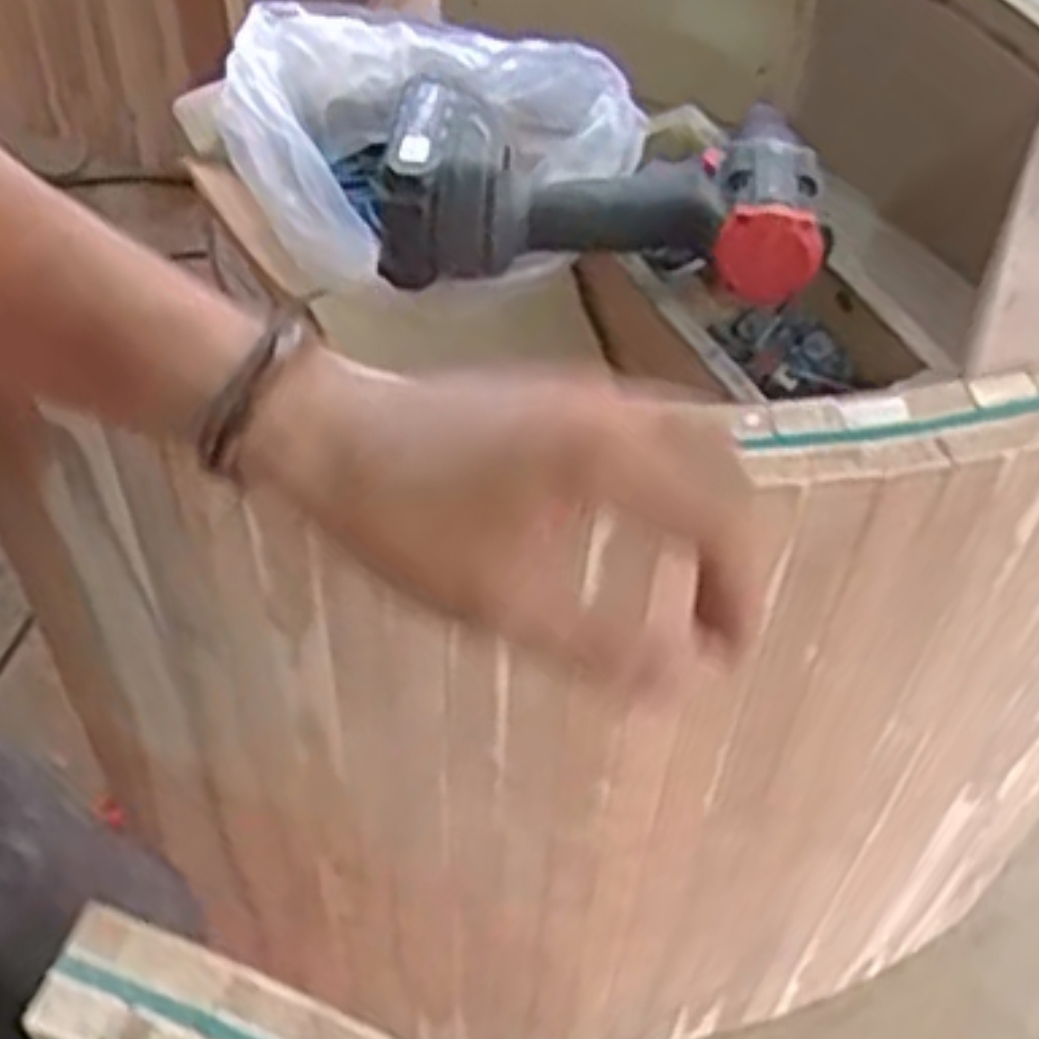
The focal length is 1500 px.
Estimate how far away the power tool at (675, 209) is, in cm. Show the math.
Opposite edges: (376, 181), (819, 204)
Physical span parallel to the image plane ~ 23.7 cm
Apparent span = sqrt((819 - 376)**2 + (204 - 181)**2) = 444 px
Distance from the camera = focal length * physical span / apparent span = 1500 * 23.7 / 444 = 80.1 cm
